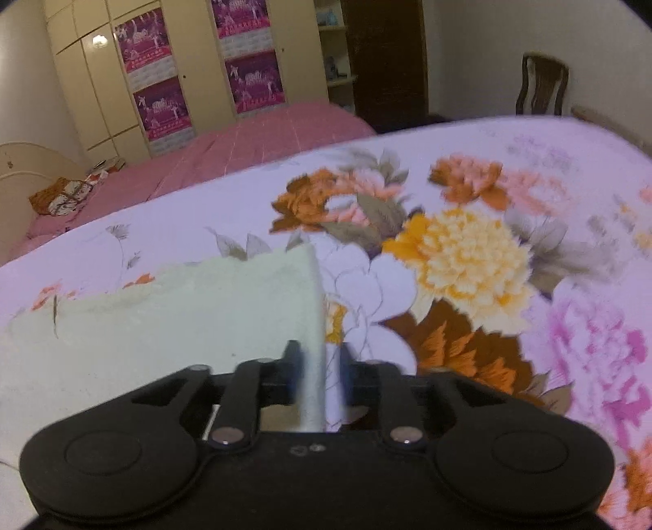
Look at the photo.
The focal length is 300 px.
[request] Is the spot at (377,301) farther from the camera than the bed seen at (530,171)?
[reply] no
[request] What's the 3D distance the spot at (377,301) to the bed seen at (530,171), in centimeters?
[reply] Going straight from the spot at (377,301) to the bed seen at (530,171) covers 26.1 cm.
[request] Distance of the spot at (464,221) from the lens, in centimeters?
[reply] The spot at (464,221) lies at roughly 23.0 cm from the camera.
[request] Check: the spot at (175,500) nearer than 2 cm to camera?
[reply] no
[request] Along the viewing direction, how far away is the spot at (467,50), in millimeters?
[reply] The depth of the spot at (467,50) is 1881 mm.
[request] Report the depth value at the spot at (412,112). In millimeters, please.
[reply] In camera coordinates, the spot at (412,112) has a depth of 2740 mm.
